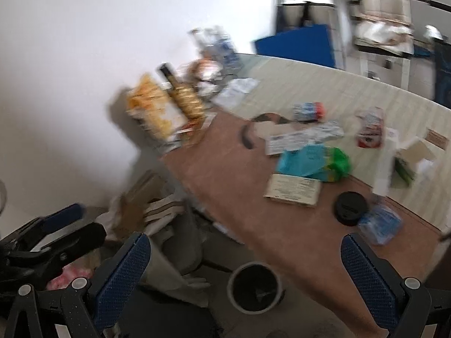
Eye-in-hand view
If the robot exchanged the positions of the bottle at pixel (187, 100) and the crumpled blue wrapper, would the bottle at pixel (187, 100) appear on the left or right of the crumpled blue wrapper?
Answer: Right.
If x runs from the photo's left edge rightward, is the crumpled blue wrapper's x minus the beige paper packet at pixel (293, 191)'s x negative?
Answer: No.
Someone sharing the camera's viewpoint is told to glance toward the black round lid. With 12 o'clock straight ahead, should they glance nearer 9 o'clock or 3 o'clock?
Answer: 3 o'clock.
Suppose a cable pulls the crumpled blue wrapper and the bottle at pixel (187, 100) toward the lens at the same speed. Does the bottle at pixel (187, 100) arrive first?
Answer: No.
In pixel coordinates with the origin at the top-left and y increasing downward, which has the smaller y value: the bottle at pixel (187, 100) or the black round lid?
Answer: The bottle.
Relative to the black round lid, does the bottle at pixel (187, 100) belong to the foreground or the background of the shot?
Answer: The background.
